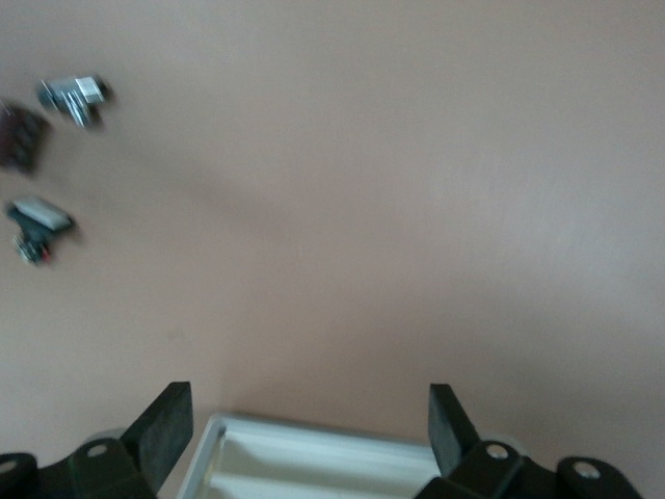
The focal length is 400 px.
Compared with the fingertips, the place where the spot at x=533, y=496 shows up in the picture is lower.
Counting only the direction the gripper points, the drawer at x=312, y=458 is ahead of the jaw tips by 27.8 cm.
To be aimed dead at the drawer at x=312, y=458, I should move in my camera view down.
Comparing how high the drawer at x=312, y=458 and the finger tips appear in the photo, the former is lower.
